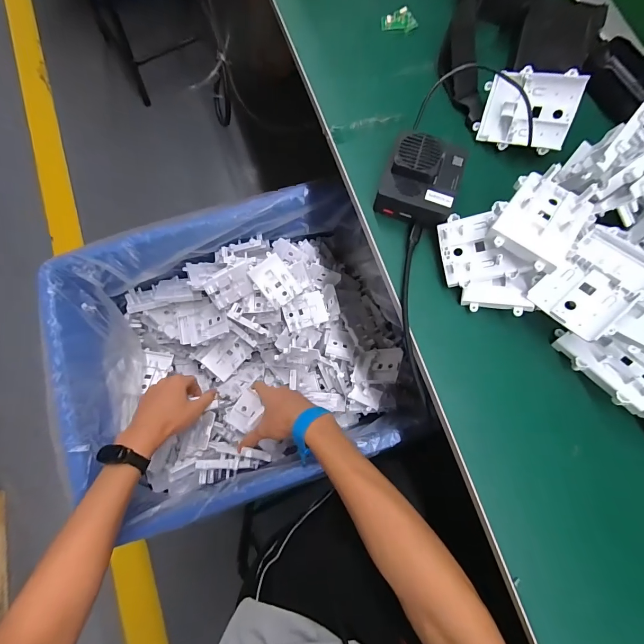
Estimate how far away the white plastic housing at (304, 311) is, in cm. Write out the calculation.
Opposite edges: (283, 318), (325, 305)
True span ~ 8.0 cm
Span in the image = sqrt((325 - 283)**2 + (318 - 305)**2) = 44 px
Focal length ~ 340 px
Depth = focal length * true span / span in the image = 340 * 8.0 / 44 = 61.8 cm
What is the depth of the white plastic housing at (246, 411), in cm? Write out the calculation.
Opposite edges: (258, 396), (232, 429)
True span ~ 6.5 cm
Span in the image = sqrt((258 - 232)**2 + (429 - 396)**2) = 42 px
Depth = focal length * true span / span in the image = 340 * 6.5 / 42 = 52.6 cm
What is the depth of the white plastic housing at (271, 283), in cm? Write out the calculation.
Opposite edges: (260, 261), (290, 300)
True span ~ 8.4 cm
Span in the image = sqrt((290 - 260)**2 + (300 - 261)**2) = 49 px
Depth = focal length * true span / span in the image = 340 * 8.4 / 49 = 58.3 cm
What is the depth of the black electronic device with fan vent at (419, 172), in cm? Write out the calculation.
Opposite edges: (429, 134), (406, 219)
True span ~ 8.5 cm
Span in the image = sqrt((429 - 406)**2 + (219 - 134)**2) = 88 px
Depth = focal length * true span / span in the image = 340 * 8.5 / 88 = 32.8 cm
